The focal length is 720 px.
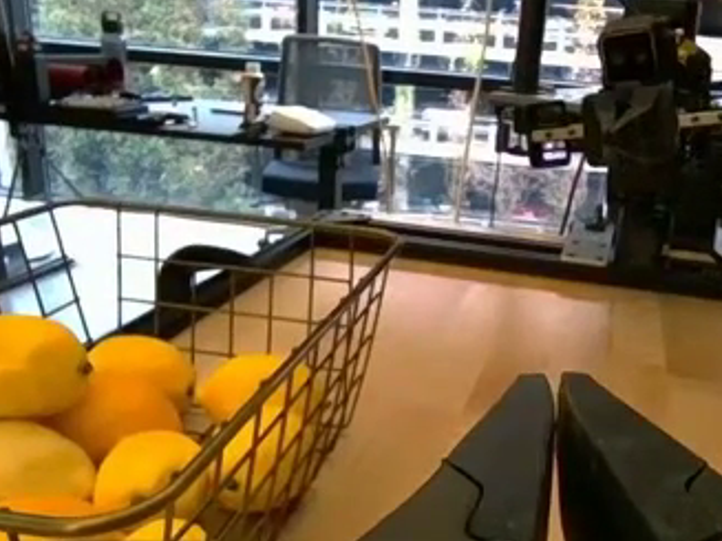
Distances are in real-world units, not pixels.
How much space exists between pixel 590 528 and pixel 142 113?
238.2cm

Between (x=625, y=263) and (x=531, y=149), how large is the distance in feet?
0.625

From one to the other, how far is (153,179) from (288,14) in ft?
3.302

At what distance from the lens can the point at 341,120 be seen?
7.877 ft

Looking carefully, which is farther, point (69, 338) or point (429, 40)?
point (429, 40)

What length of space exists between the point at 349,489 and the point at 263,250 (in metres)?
0.377

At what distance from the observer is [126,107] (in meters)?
2.347

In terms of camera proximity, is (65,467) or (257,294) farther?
(257,294)

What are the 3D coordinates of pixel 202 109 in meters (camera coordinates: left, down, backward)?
(0.515, -0.536, -2.513)

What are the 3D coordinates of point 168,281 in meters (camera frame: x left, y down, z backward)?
(0.164, 0.010, -0.662)

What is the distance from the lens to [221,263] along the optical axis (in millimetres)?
676

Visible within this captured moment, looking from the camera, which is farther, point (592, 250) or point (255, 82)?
point (255, 82)

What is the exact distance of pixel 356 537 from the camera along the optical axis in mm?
356

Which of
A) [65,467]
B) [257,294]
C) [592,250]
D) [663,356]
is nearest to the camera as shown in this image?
[65,467]

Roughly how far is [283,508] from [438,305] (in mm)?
315

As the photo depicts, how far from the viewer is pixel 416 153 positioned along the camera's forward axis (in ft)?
11.085

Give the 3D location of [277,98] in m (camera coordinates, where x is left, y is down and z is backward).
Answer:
(0.386, -0.823, -3.554)

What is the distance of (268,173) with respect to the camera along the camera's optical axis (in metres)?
3.011

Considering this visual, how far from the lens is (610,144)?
1.792 ft

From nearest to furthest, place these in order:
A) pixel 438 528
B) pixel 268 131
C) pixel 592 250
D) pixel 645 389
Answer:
pixel 438 528, pixel 645 389, pixel 592 250, pixel 268 131

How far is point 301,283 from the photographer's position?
2.312 ft

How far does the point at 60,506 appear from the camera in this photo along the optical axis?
0.317 metres

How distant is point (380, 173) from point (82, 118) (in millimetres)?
1375
